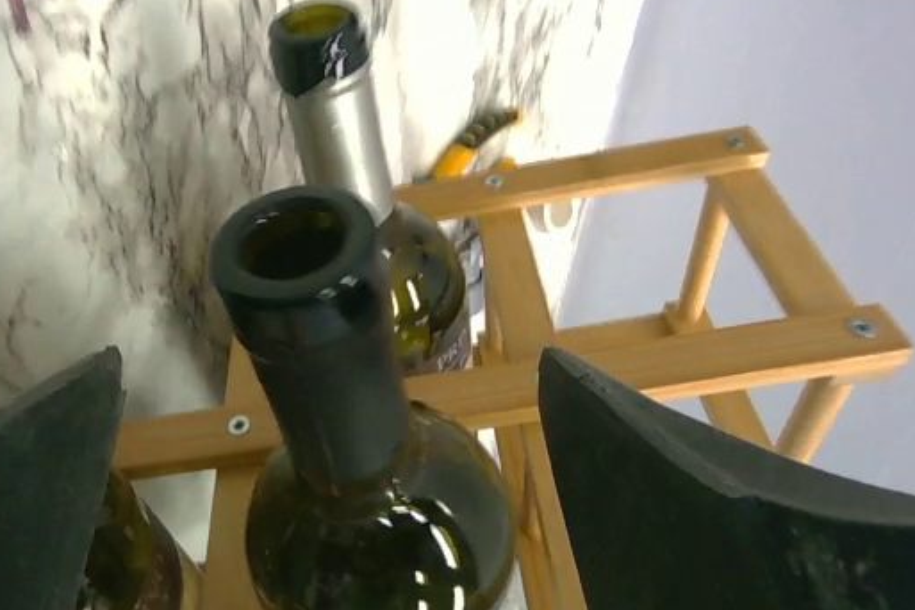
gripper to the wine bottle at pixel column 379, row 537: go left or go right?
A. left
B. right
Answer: B.
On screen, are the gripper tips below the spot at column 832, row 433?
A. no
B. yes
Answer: A.
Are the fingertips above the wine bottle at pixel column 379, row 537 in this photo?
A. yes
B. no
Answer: A.
